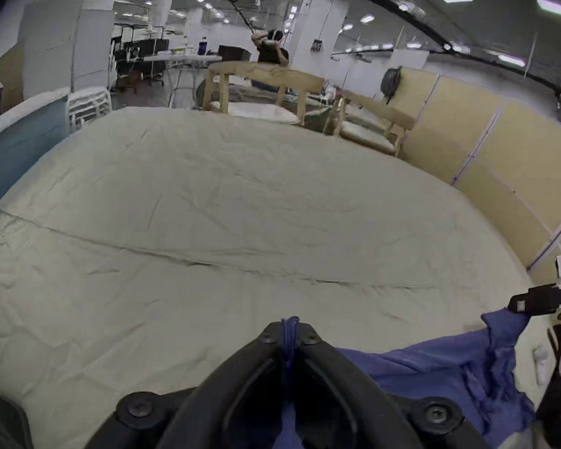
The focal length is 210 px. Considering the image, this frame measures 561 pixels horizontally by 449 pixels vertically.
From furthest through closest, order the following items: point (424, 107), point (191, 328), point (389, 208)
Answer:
point (424, 107) > point (389, 208) > point (191, 328)

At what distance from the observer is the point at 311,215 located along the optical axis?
1.276ft

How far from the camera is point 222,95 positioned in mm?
822

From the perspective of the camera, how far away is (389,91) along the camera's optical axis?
237.4 centimetres

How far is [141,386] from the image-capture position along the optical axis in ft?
0.439

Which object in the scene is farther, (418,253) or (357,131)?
(357,131)

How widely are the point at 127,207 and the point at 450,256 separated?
0.713 metres

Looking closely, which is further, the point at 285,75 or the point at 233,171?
the point at 285,75

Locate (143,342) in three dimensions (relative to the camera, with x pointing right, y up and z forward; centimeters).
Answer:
(-14.7, -12.2, 16.7)

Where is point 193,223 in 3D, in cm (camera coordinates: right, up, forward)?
(-13.3, 0.3, 30.5)

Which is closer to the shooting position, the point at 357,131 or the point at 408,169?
the point at 408,169

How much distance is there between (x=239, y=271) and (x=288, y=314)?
0.084 m

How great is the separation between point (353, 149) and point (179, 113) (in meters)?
0.715

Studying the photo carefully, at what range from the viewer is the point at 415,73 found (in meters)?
1.926

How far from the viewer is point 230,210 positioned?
13.61 inches

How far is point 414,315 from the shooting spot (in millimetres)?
271

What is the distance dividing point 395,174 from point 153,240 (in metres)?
0.819

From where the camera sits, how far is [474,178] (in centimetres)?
118.5

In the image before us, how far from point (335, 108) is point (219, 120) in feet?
3.573

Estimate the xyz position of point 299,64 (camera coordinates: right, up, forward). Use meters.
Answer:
(0.469, 4.676, 4.980)

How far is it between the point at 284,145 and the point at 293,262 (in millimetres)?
440

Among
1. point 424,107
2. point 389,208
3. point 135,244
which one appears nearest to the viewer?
point 135,244

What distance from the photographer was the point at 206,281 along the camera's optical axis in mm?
243
